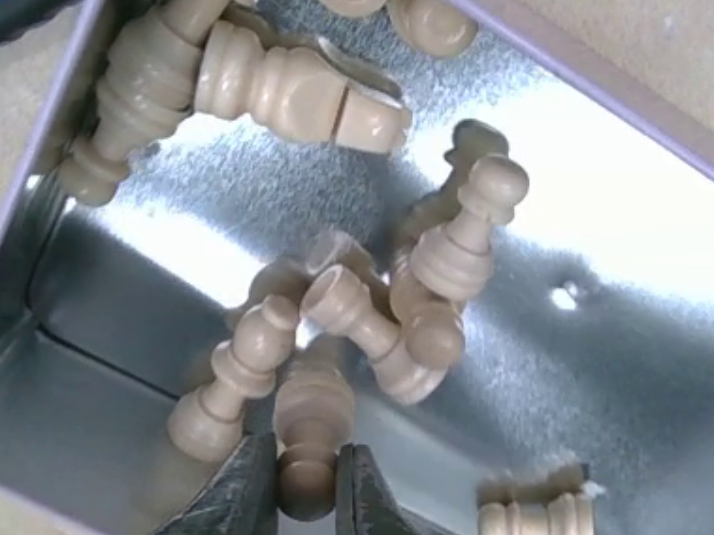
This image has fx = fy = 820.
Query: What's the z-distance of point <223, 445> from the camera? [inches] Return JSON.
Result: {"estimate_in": 7.1}
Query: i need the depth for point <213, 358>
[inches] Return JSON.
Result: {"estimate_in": 7.0}
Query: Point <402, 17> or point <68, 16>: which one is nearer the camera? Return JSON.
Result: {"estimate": "point <402, 17>"}
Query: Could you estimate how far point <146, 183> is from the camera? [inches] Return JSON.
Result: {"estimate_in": 6.7}
